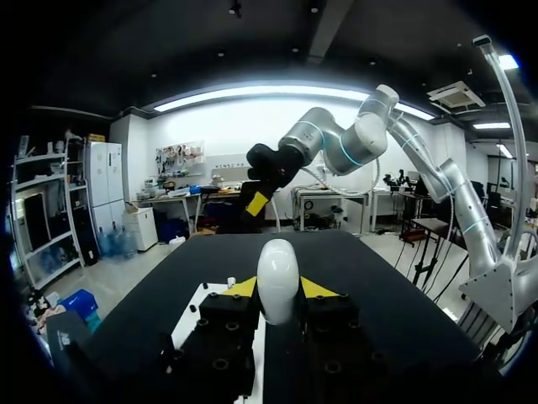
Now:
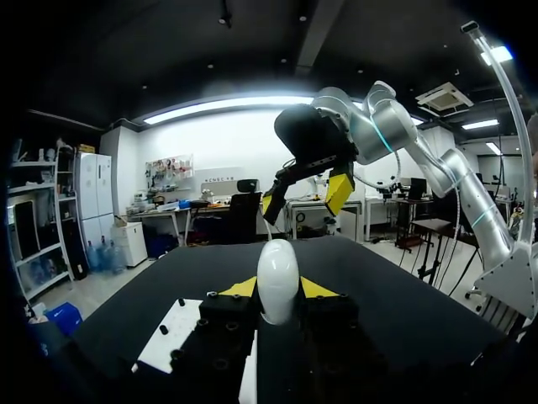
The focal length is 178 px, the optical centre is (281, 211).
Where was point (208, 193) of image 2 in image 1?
[219, 178]
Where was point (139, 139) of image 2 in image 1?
[150, 126]
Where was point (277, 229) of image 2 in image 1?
[286, 215]
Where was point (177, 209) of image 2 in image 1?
[188, 194]
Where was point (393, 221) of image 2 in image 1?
[400, 214]
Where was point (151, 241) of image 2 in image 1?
[162, 226]
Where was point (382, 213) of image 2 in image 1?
[388, 205]
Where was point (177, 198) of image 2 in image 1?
[188, 183]
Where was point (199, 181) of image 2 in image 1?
[210, 167]
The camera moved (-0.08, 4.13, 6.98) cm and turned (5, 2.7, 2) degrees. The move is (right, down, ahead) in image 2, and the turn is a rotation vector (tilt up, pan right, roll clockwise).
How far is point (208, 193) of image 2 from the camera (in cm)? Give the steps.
Match in image 1: (219, 178)
Lens distortion: small
With the camera's turn undone = (219, 178) rotated by (-5, -2.7, -2) degrees = (209, 196)
Disparity in y = 196 - 193 = 3 px, too small to triangulate
Depth: about 289.4 cm
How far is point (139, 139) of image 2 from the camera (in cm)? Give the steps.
Match in image 1: (150, 126)
Lens distortion: too large to triangulate
Depth: about 272.8 cm
